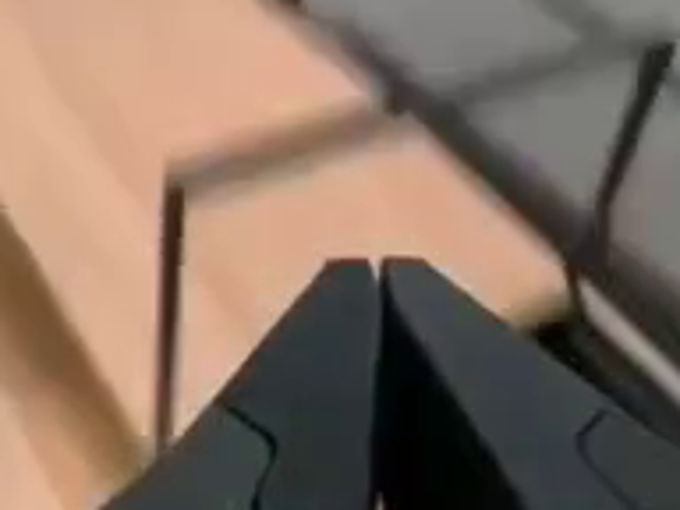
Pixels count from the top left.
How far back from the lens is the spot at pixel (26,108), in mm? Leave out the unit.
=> 539
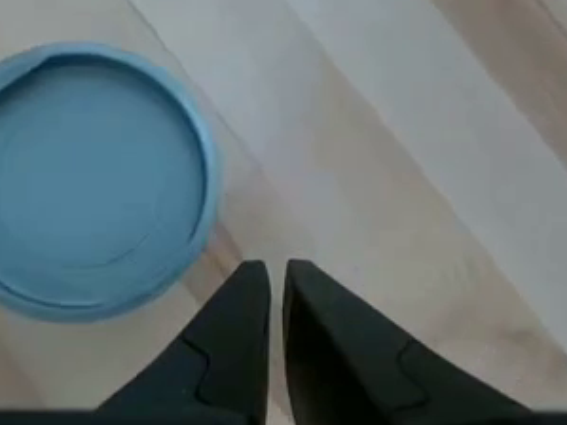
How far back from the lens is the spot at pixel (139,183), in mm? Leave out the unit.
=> 143
